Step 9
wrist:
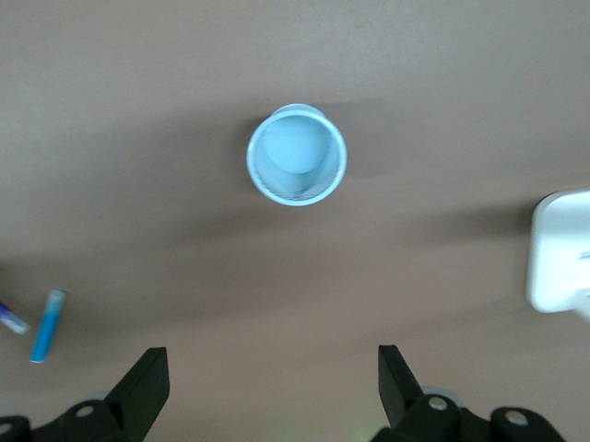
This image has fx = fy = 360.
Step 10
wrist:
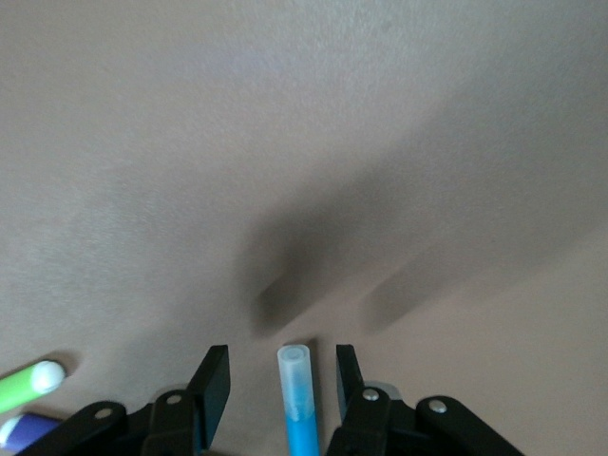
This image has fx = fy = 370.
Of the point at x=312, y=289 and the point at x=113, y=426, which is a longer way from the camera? the point at x=312, y=289
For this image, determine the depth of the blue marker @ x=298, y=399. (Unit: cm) about 18.1cm
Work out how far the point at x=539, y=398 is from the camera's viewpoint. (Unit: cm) about 19.5cm
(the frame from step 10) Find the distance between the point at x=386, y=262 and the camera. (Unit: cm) about 16.9cm
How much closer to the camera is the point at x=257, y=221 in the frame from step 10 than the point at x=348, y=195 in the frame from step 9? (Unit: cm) 27.6cm
